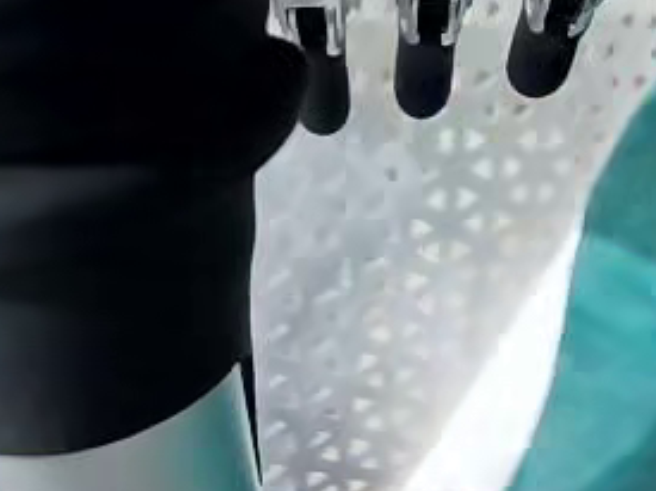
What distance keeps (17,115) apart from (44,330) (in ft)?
0.06

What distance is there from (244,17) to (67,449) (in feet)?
0.14

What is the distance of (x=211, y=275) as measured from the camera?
66mm

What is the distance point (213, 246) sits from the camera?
0.210 ft

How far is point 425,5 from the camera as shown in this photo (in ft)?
0.45

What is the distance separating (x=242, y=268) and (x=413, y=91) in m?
0.11

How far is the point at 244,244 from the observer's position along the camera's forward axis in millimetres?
68

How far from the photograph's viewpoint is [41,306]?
0.195 ft

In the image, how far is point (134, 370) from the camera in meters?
0.07

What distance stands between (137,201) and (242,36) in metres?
0.01

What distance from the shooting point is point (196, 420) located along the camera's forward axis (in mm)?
73

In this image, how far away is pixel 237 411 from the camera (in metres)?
0.08

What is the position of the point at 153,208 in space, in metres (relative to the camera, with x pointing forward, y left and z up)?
(0.058, 0.013, 0.003)

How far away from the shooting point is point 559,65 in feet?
0.49

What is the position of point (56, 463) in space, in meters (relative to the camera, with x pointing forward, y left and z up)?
(0.070, 0.024, -0.020)

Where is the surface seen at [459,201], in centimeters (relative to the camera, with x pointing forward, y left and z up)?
(24.8, -4.6, 1.5)
